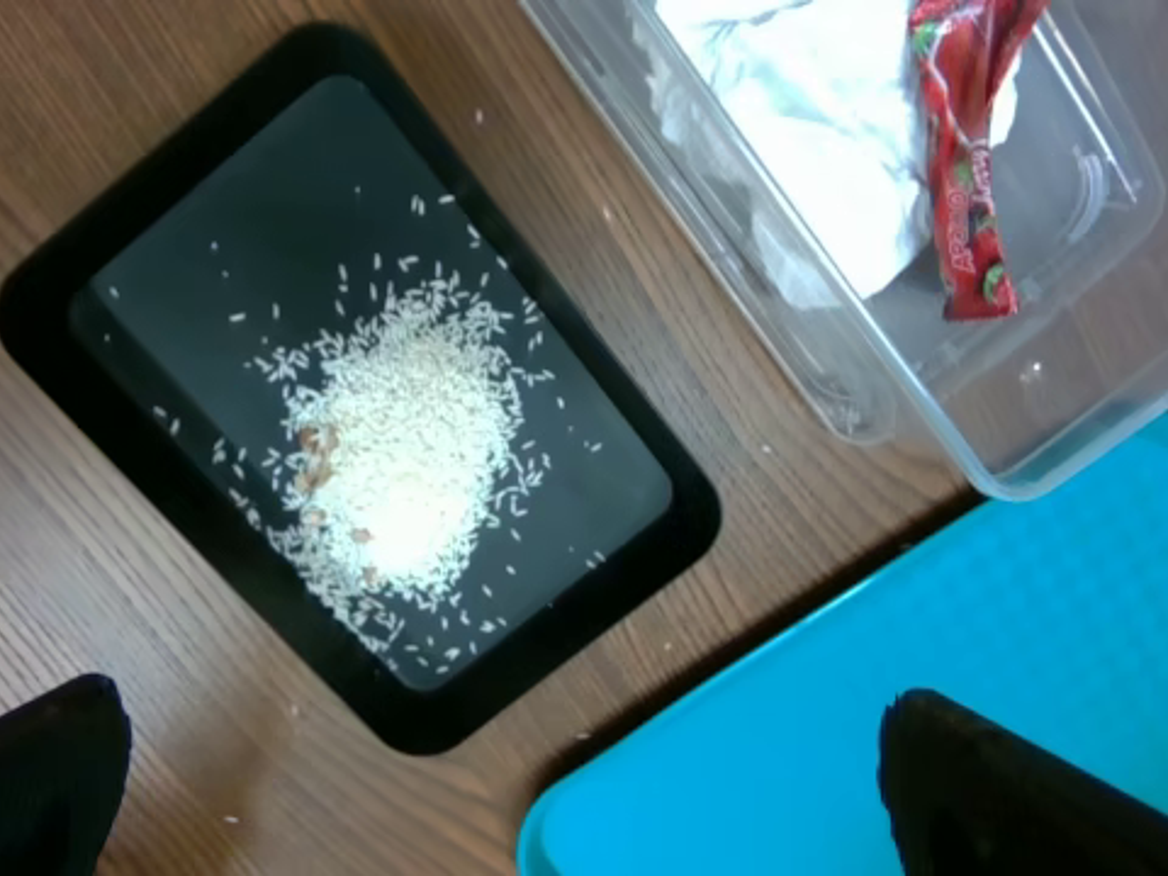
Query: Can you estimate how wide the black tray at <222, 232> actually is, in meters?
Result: My estimate is 0.21m.
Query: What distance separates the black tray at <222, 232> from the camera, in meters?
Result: The camera is 0.34m from the black tray at <222, 232>.
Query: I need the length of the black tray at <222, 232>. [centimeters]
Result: close to 30cm
